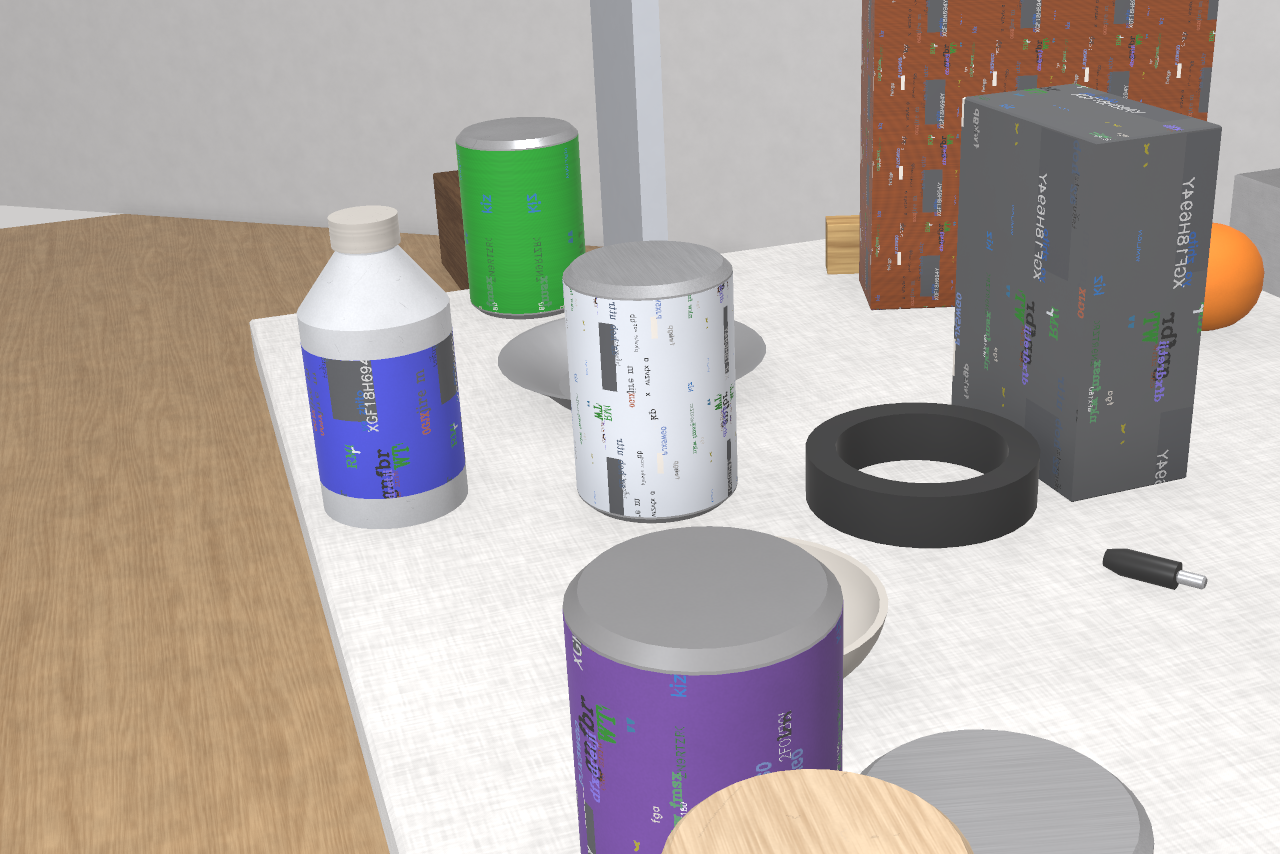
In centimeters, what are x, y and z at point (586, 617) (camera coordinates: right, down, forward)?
(-1.4, 4.9, 39.6)

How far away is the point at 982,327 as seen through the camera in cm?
73.2

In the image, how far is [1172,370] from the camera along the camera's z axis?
67.7 centimetres

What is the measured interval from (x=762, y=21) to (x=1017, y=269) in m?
3.369

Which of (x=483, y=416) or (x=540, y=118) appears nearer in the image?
(x=483, y=416)

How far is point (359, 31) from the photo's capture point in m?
4.353

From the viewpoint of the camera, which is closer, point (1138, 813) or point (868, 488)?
point (1138, 813)

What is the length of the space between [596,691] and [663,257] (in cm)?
31.8

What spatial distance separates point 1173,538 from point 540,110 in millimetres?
3740

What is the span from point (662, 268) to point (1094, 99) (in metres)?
0.212

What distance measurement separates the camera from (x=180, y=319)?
3915 mm

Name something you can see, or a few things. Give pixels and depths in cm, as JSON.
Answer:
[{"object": "plug", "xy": [1151, 569], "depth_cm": 61.0}, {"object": "can", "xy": [652, 379], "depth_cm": 65.4}]

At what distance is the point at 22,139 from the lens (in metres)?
4.945

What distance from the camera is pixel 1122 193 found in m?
0.635

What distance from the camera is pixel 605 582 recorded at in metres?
0.411

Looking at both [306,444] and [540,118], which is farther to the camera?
[540,118]

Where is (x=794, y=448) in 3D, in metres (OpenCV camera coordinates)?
(0.075, 0.010, 0.753)

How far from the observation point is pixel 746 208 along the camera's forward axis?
4.133m
